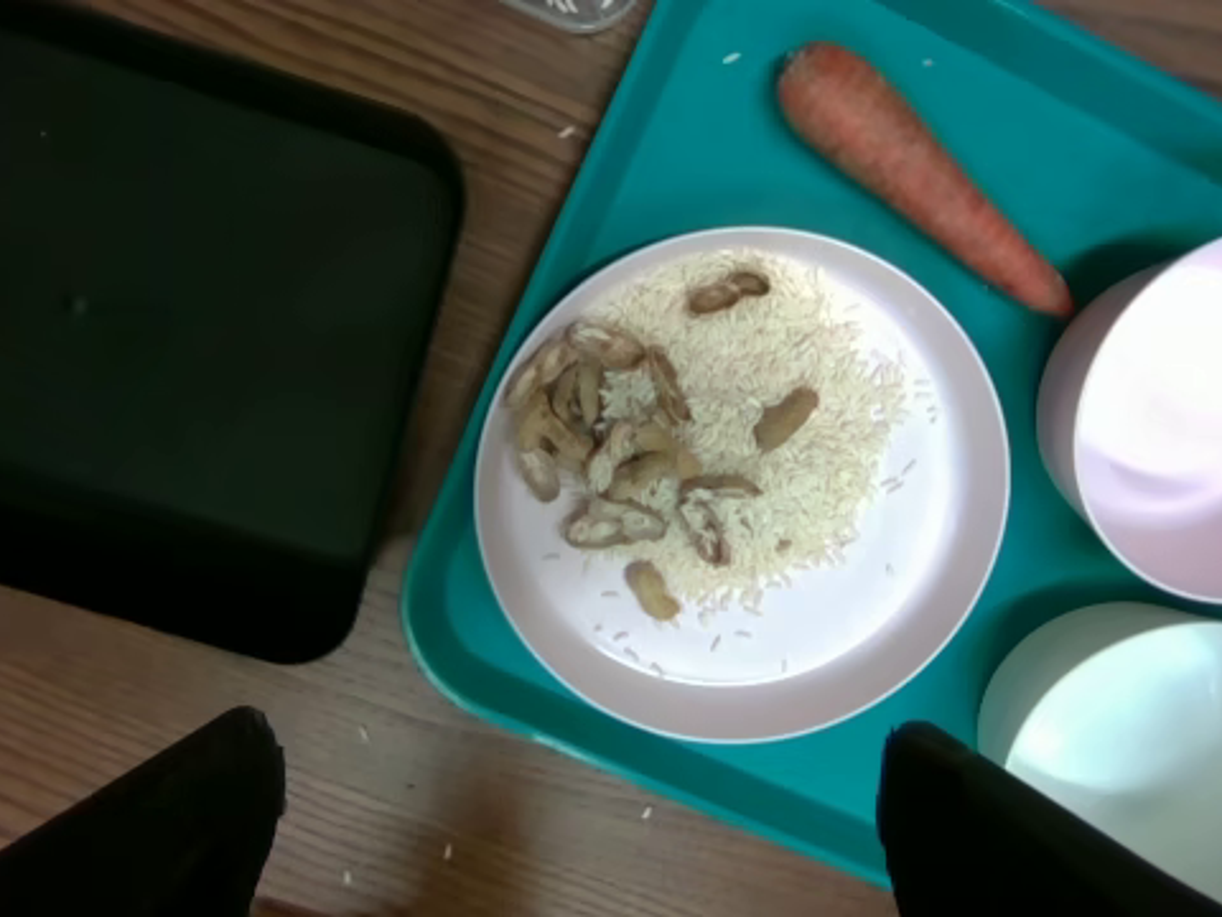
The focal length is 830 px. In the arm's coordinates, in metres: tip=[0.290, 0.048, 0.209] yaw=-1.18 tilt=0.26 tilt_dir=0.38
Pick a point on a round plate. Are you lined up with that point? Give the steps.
Round plate: pixel (742, 676)
Going straight down, the gripper lands at: (578, 450)
Gap right in the picture ≈ 0.065 m
Gap up in the picture ≈ -0.092 m
Picture right, in the arm's axes = (cos(yaw), sin(yaw)) = (cos(-1.18), sin(-1.18)) = (0.381, -0.925)
Picture up, in the arm's axes = (-sin(yaw), cos(yaw)) = (0.925, 0.381)
Move = gap right * picture right + gap up * picture up = 0.065 * (0.381, -0.925) + (-0.092) * (0.925, 0.381) = (-0.060, -0.095) m
Goal = tip + move = (0.290, 0.048) + (-0.060, -0.095) = (0.230, -0.047) m
Distance to move = sqrt((-0.060)^2 + (-0.095)^2) = 0.112 m
Lined up (within 0.02 m)? 0.112 >= 0.02, so no
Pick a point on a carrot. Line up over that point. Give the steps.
Carrot: pixel (849, 113)
Going straight down, the gripper lands at: (578, 450)
Gap right in the picture ≈ 0.083 m
Gap up in the picture ≈ 0.109 m
Picture right, in the arm's axes = (cos(yaw), sin(yaw)) = (cos(-1.18), sin(-1.18)) = (0.381, -0.925)
Picture up, in the arm's axes = (-sin(yaw), cos(yaw)) = (0.925, 0.381)
Move = gap right * picture right + gap up * picture up = 0.083 * (0.381, -0.925) + 0.109 * (0.925, 0.381) = (0.132, -0.035) m
Goal = tip + move = (0.290, 0.048) + (0.132, -0.035) = (0.422, 0.013) m
Distance to move = sqrt(0.132^2 + (-0.035)^2) = 0.137 m
Lined up already (within 0.02 m)? 0.137 >= 0.02, so no
